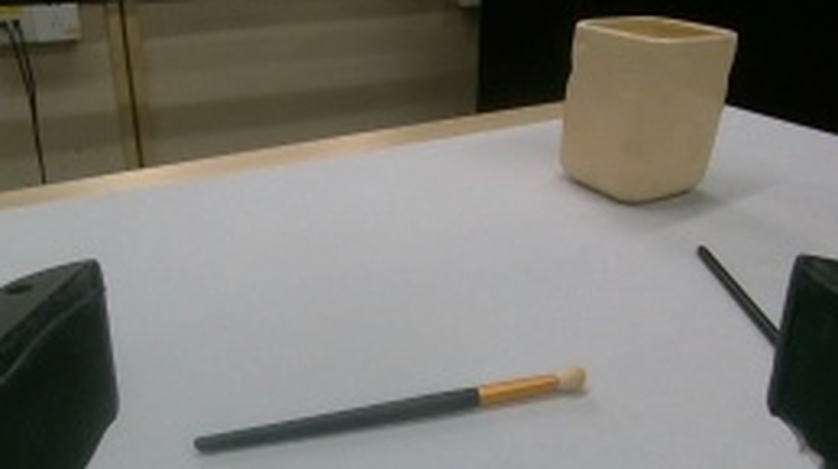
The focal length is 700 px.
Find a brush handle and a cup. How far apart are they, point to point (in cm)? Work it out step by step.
Brush handle: pixel (444, 402), depth ≈ 27.5 cm
Cup: pixel (651, 63), depth ≈ 42.7 cm
Gap across the image ≈ 22.3 cm
Depth gap = 42.7 − 27.5 = 15.2 cm
Distance = √(gap across the image² + depth gap²) = √(22.3² + 15.2²) = 27.0 cm
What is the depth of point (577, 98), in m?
0.478
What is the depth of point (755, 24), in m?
1.117
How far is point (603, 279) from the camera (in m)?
0.379
